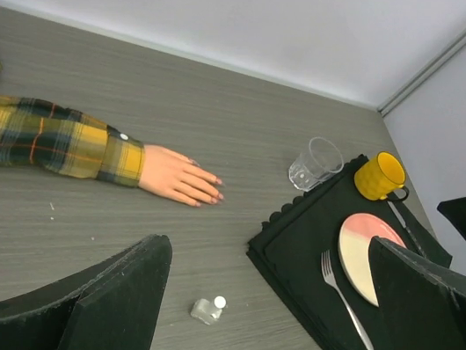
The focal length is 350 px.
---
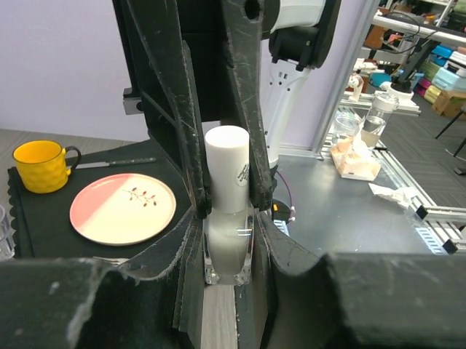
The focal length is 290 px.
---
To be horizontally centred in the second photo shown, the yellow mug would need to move right.
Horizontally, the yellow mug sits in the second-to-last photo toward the right.
